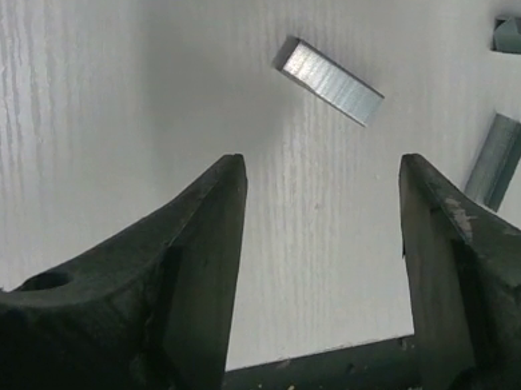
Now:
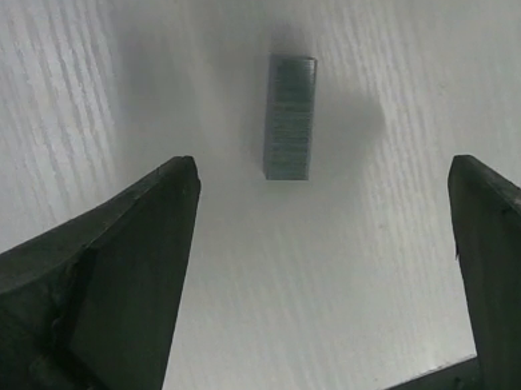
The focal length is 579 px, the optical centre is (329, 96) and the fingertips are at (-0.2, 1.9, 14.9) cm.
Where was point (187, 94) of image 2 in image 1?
[178, 47]
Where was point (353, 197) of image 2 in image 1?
[300, 175]
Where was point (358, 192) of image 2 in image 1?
[305, 172]
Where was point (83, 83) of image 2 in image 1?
[81, 16]
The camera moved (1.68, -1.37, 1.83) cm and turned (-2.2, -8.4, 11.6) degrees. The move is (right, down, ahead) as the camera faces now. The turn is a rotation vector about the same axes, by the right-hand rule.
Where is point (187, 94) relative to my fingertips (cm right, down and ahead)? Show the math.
In image 1: (178, 47)
Lens distortion: small
Corrected for the turn = (178, 47) rotated by (2.2, 8.4, -11.6) degrees = (256, 49)
Shift in x = 256 - 187 = 69 px
Pixels from centre = 256 - 329 = -73 px
Depth = (focal length * move right - pixels from centre * move ahead) / shift = (579 * 1.68 - (-73) * 1.83) / 69 = (972.72 - (-133.59)) / 69 = 1106.31 / 69 = 16.0 cm
Right of the camera = (x - centre x) * depth / focal length = (187 - 329) * 16.0 / 579 = -3.9 cm
Down from the camera = (y - centre y) * depth / focal length = (94 - 96) * 16.0 / 579 = -0.1 cm
Offset = (right, down, depth) - fingertips = (-3.9, -0.1, 16.0) - (-0.2, 1.9, 14.9) = (-3.7, -2.0, 1.1) cm
Between the fingers? no
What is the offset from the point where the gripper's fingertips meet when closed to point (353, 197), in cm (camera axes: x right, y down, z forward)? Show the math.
In image 1: (300, 175)
Lens distortion: small
Corrected for the turn = (300, 175) rotated by (2.2, 8.4, -11.6) degrees = (399, 149)
Shift in y = 149 - 197 = -48 px
Pixels from centre = 149 - 96 = 53 px
Depth = (focal length * move down - pixels from centre * move ahead) / shift = (579 * (-1.37) - 53 * 1.83) / (-48) = (-793.23 - 96.99) / (-48) = -890.22 / (-48) = 18.5 cm
Right of the camera = (x - centre x) * depth / focal length = (353 - 329) * 18.5 / 579 = 0.8 cm
Down from the camera = (y - centre y) * depth / focal length = (197 - 96) * 18.5 / 579 = 3.2 cm
Offset = (right, down, depth) - fingertips = (0.8, 3.2, 18.5) - (-0.2, 1.9, 14.9) = (1.0, 1.3, 3.6) cm
Between the fingers? no
